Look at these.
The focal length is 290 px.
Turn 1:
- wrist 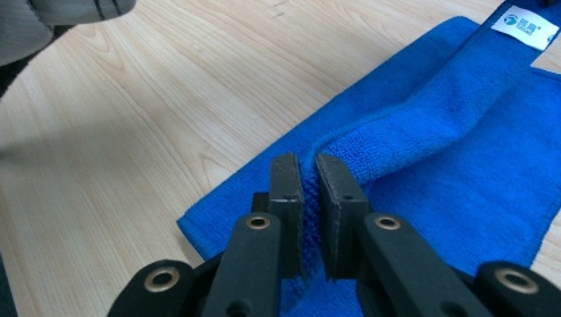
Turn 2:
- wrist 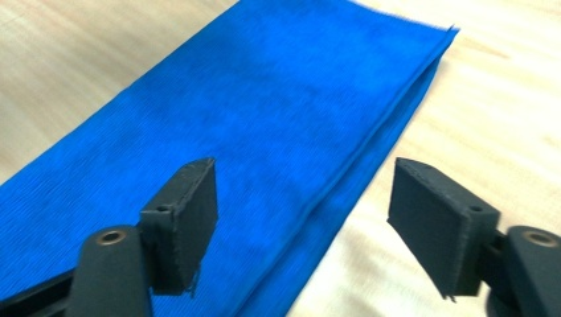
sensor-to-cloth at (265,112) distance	177 mm.
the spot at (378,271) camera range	131 mm.
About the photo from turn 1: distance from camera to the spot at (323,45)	285 mm.
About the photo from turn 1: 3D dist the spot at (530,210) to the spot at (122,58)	352 mm.
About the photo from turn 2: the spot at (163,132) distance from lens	175 mm.
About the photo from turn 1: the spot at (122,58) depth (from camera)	284 mm.
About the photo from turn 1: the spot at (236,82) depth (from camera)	256 mm.
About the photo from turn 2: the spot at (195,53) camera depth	208 mm.
